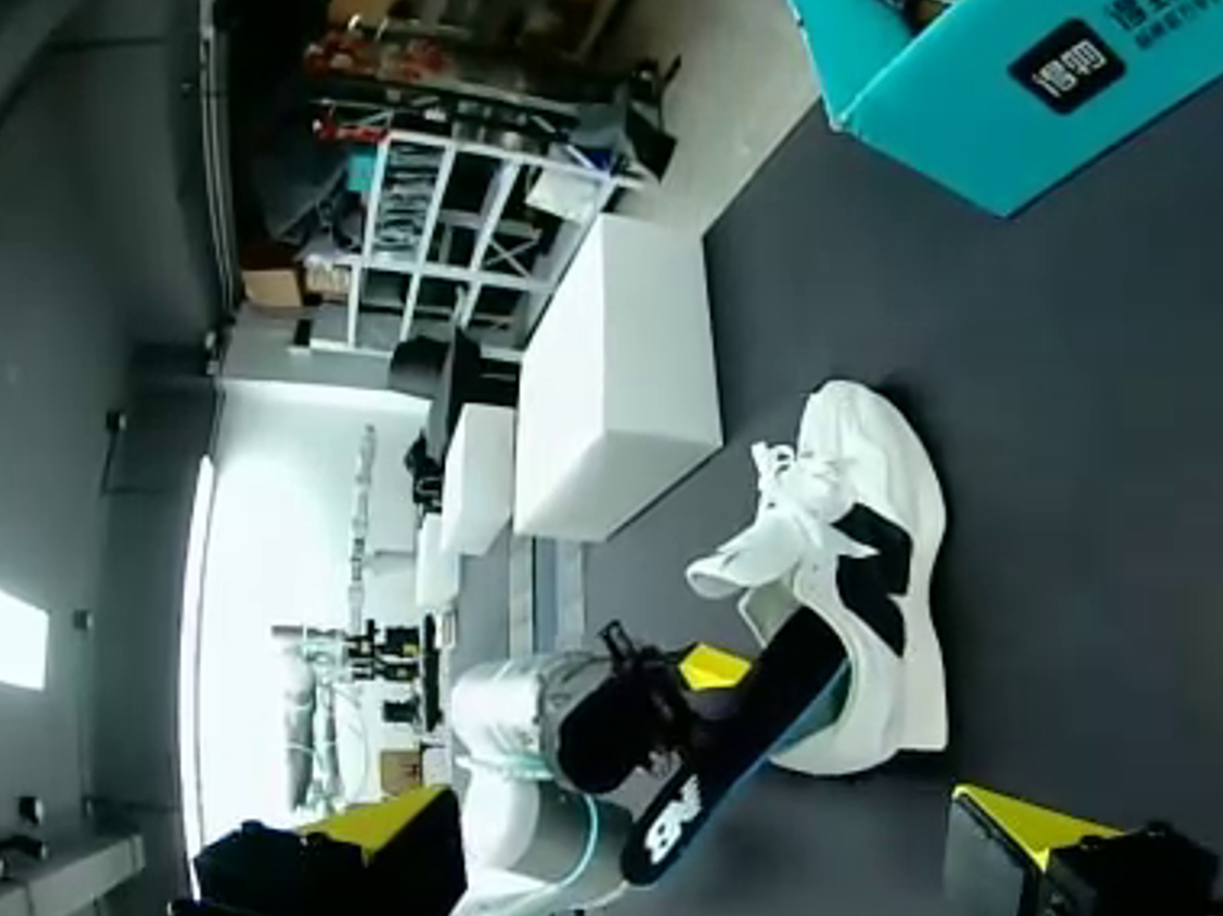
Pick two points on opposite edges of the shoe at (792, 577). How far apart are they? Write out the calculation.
Physical size ≈ 16.6 cm
Opposite edges: (688, 579), (930, 575)
Apparent size = sqrt((930 - 688)^2 + (579 - 575)^2) = 242 px
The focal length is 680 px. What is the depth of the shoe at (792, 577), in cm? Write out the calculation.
Depth = focal length * physical size / apparent size = 680 * 16.6 / 242 = 46.6 cm
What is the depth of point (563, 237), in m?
3.939
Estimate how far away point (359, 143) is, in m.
2.628
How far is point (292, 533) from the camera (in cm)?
413.4
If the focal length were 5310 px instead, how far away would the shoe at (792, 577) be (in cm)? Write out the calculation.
Depth = focal length * physical size / apparent size = 5310 * 16.6 / 242 = 364.2 cm
